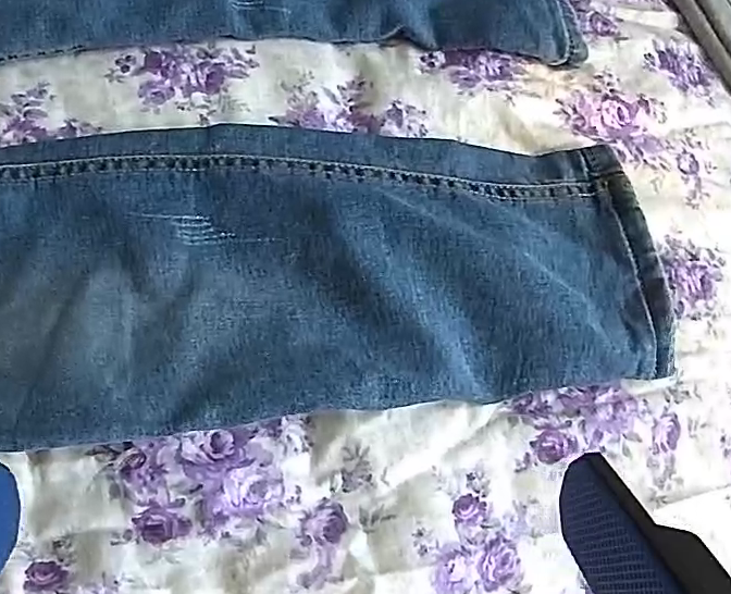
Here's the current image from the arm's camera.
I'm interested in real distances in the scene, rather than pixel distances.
1. Distance, the spot at pixel [104, 339] to the spot at pixel [13, 282]?
4.7 cm
2. Calculate the distance from the spot at pixel [223, 98] to the spot at pixel [162, 385].
14.1 cm
3. What depth does the camera see the spot at pixel [27, 478] at?
21.7 cm
